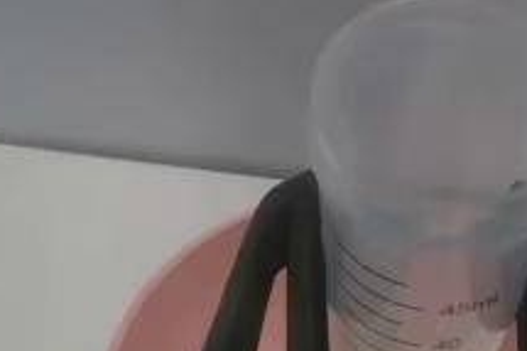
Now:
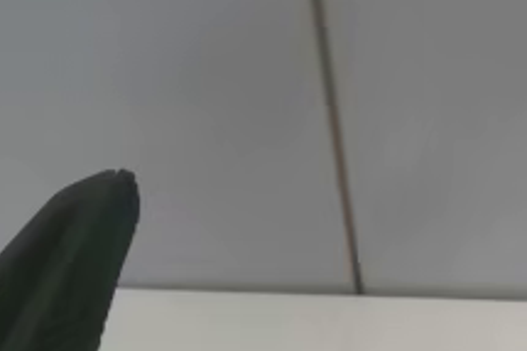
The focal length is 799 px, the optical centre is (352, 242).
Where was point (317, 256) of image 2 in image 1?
out of view
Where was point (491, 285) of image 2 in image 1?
[68, 138]
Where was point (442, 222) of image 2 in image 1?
out of view
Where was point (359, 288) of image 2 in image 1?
out of view
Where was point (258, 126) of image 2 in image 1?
out of view
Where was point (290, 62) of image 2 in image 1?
out of view
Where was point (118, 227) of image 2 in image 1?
on the gripper
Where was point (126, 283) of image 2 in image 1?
out of view
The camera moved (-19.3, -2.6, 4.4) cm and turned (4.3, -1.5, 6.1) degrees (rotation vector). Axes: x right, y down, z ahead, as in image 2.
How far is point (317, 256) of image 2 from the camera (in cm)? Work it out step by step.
Match in image 1: out of view, so can't triangulate
Estimated depth ≈ 34.9 cm
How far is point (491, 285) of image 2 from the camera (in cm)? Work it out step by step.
Match in image 1: (68, 138)
Lens distortion: small
With the camera's turn undone = (68, 138) rotated by (-4.3, 1.5, -6.1) degrees = (87, 228)
Disparity in x = 87 − 491 = -404 px
Pixels from centre = 87 − 352 = -265 px
Depth = (focal length × move right − pixels from centre × move ahead) ÷ disparity = (799 × (-19.3) − (-265) × 4.4) ÷ (-404) = (-15420.7 − (-1166)) ÷ (-404) = -14254.7 ÷ (-404) = 35.3 cm
